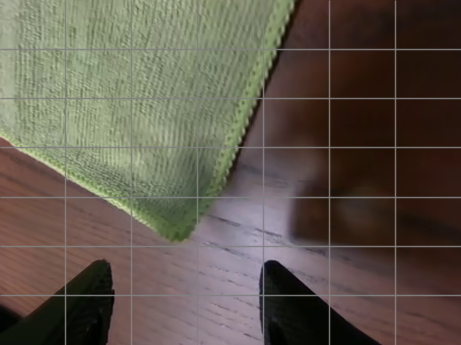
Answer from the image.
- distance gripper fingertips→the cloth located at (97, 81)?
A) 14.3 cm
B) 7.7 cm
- B
